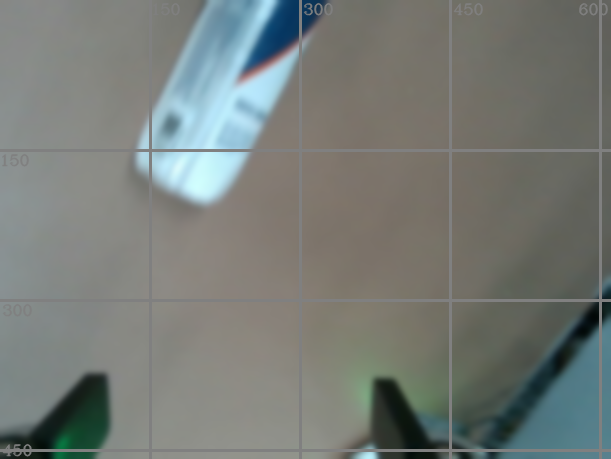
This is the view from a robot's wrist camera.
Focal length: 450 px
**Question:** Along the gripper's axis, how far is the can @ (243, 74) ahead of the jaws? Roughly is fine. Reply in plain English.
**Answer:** 5 in from the fingertips.

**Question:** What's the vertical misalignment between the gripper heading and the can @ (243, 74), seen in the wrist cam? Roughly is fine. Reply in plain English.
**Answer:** Estimate: 6 in up.

